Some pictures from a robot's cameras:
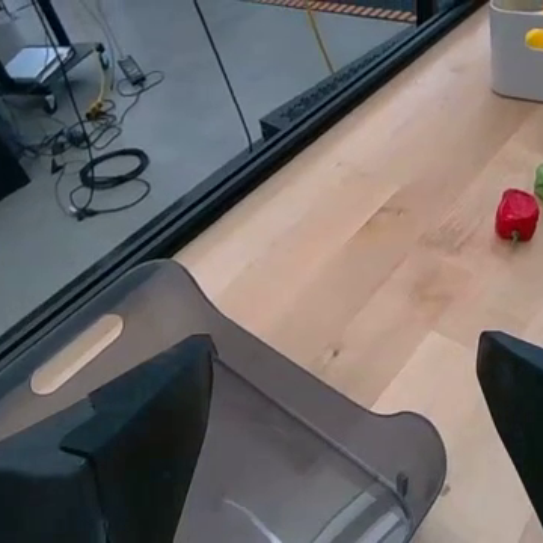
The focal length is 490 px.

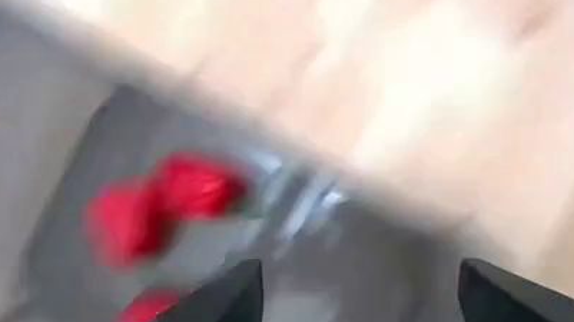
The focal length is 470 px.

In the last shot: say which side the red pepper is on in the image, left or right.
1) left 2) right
1
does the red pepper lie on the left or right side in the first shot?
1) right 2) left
1
